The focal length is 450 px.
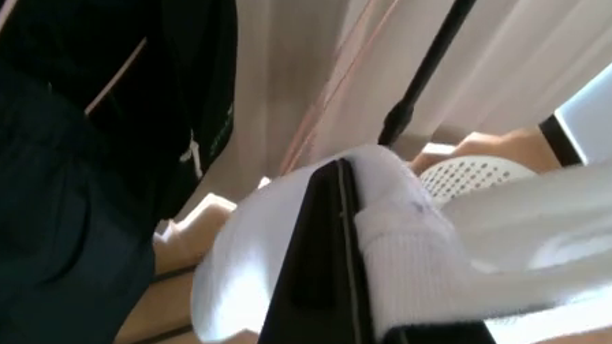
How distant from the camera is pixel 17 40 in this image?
32.0 cm

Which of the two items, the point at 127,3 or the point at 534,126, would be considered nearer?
the point at 127,3

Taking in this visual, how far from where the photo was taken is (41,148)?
34.2 cm

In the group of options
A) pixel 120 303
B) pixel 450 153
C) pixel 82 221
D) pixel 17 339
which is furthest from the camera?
pixel 450 153

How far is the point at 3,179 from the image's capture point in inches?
12.80

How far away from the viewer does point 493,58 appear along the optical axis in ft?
3.635

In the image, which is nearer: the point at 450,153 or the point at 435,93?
the point at 435,93

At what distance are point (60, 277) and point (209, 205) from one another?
1.030 meters

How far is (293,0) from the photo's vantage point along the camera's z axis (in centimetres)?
75.1

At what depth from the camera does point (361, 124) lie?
1.245 meters

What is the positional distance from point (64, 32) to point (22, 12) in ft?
0.169

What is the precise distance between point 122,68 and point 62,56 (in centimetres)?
5.8

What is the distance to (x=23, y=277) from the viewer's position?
0.375m

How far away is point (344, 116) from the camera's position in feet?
3.928

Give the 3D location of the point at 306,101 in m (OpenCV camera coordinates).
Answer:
(0.004, -0.157, 1.006)

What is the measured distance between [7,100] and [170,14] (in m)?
0.176

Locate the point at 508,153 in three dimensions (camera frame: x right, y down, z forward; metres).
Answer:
(0.766, -0.070, 1.652)

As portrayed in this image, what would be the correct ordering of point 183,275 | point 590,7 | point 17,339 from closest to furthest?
point 17,339 < point 590,7 < point 183,275

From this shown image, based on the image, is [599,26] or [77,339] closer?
[77,339]

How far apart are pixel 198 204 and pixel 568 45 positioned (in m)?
1.127

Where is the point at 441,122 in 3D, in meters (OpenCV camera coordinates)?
(0.427, -0.156, 1.387)

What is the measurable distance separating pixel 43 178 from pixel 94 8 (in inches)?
5.85

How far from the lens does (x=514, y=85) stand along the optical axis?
1.296 m
